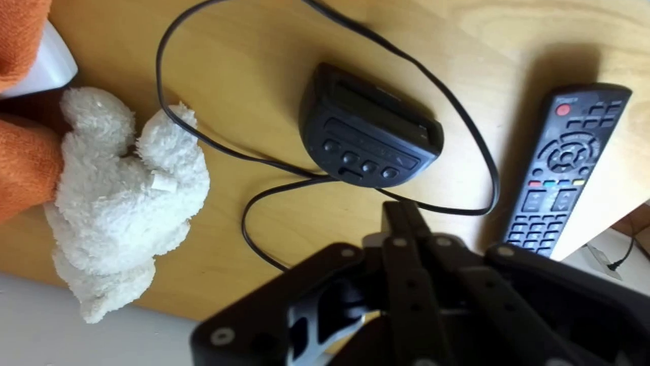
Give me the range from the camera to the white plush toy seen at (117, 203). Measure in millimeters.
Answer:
221 millimetres.
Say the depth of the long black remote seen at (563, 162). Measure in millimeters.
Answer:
Depth: 264 millimetres.
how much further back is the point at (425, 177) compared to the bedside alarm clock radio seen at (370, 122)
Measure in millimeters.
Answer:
By about 76 millimetres.
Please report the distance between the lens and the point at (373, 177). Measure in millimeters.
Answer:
Maybe 256 millimetres.
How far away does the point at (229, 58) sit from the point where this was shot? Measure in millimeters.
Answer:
The point at (229, 58) sits about 241 millimetres away.
